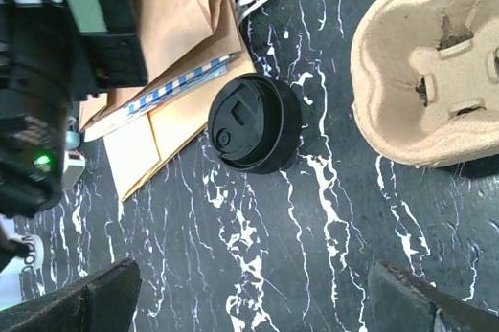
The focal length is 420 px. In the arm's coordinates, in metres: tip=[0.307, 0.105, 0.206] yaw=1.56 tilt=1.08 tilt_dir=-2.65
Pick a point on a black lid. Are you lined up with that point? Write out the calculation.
Black lid: pixel (253, 123)
Where the gripper would land if lowered vertically: (437, 244)
Offset right in the picture ~ -0.139 m
Offset up in the picture ~ 0.101 m
Picture right, in the arm's axes = (cos(yaw), sin(yaw)) = (cos(1.56), sin(1.56)) = (0.011, 1.000)
Picture up, in the arm's axes = (-sin(yaw), cos(yaw)) = (-1.000, 0.011)
Move = offset right * picture right + offset up * picture up = -0.139 * (0.011, 1.000) + 0.101 * (-1.000, 0.011) = (-0.103, -0.138) m
Target = tip + move = (0.307, 0.105) + (-0.103, -0.138) = (0.204, -0.033) m
Distance to move = sqrt((-0.103)**2 + (-0.138)**2) = 0.172 m
Lined up (within 0.02 m)? 0.172 >= 0.02, so no
